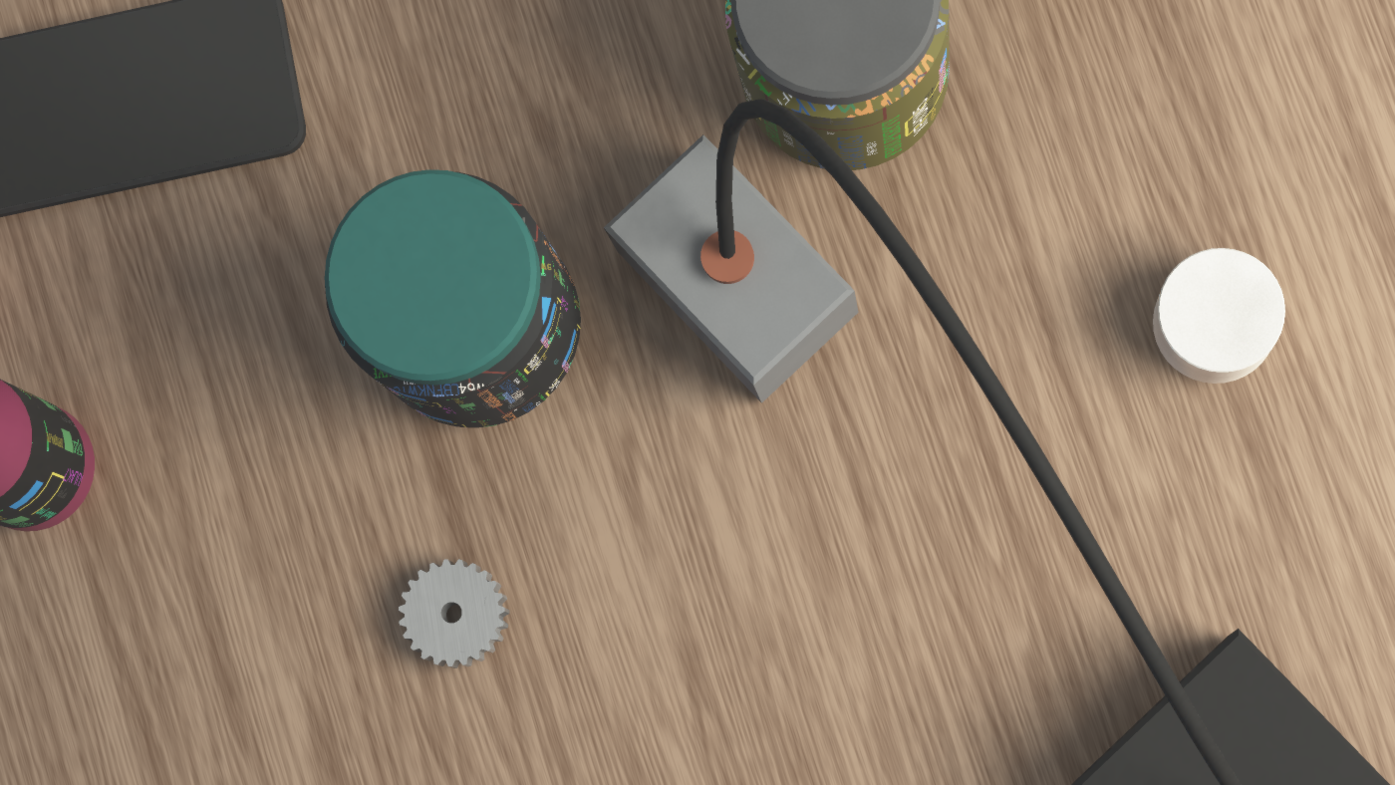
Next, the distance between the gear seen at (435, 605) and the jar seen at (451, 298).
A) 0.15m
B) 0.08m
Answer:
A)
Next, the distance between the cylinder seen at (1219, 315) and the spot at (1257, 52).
A) 0.12m
B) 0.20m
C) 0.34m
Answer:
A)
Next, the distance between the spot at (210, 774) and the spot at (1374, 294).
A) 1.00m
B) 0.25m
C) 0.50m
Answer:
C)
Next, the distance between the spot at (917, 730) and the spot at (781, 248).
A) 0.20m
B) 0.42m
Answer:
A)
Next, the distance between the spot at (27, 40) and the spot at (468, 413).
A) 0.25m
B) 1.96m
C) 0.50m
D) 0.99m
Answer:
A)
Is the spot at (210, 774) out past 0.7m from the camera?
A) Yes
B) No
Answer:
A)
Say whether the jar seen at (451, 298) is located less than 0.6m from the camera that shot this.
A) Yes
B) No
Answer:
B)
Please tell me the depth of the gear seen at (435, 605) as seen from the camera.
A) 0.61m
B) 1.22m
Answer:
B)
